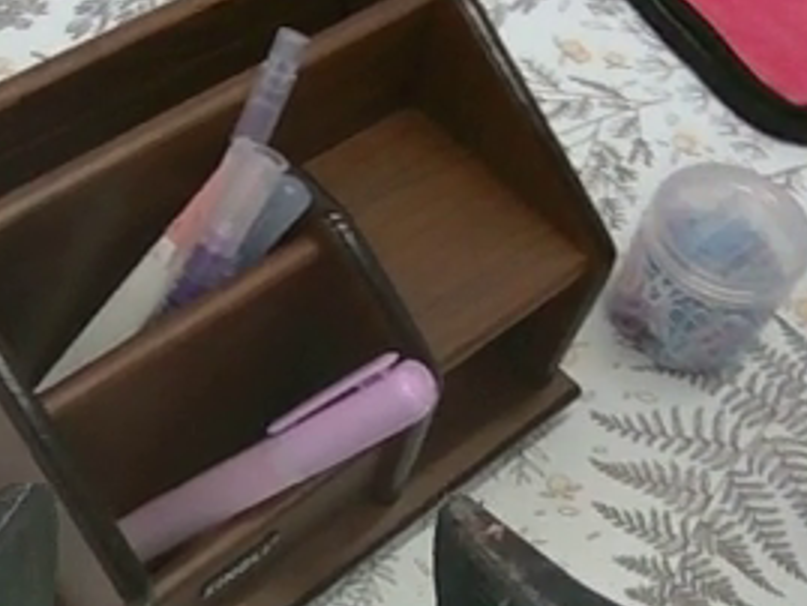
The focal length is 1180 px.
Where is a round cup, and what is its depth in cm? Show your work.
Pixel: (721, 250)
Edges: (645, 351), (767, 180)
Apparent span = √((767 − 645)² + (351 − 180)²) = 210 px
Real span ≈ 7.4 cm
Depth = focal length × real span / apparent span = 1180 × 7.4 / 210 = 41.6 cm
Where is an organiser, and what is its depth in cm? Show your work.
Pixel: (454, 250)
Edges: (71, 52), (415, 518)
Apparent span = √((415 − 71)² + (518 − 52)²) = 579 px
Real span ≈ 18.1 cm
Depth = focal length × real span / apparent span = 1180 × 18.1 / 579 = 36.9 cm
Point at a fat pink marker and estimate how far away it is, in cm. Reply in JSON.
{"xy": [373, 406], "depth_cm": 30.8}
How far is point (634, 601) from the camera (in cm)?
39.2
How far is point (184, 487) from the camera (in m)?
0.339
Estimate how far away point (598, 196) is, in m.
0.492
